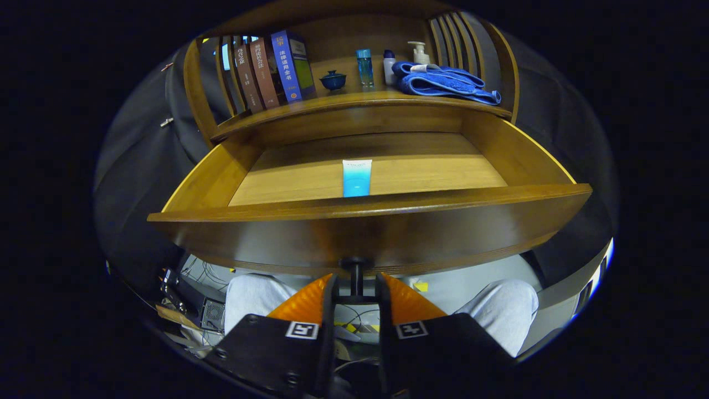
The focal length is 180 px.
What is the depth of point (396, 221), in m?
0.101
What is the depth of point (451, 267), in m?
0.136
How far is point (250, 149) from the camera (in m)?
0.336
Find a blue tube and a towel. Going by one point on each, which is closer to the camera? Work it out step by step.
Blue tube: at (356, 178), depth ≈ 26.4 cm
Towel: at (443, 82), depth ≈ 20.1 cm
Comparison: 20.1 < 26.4
Closer to the camera: towel
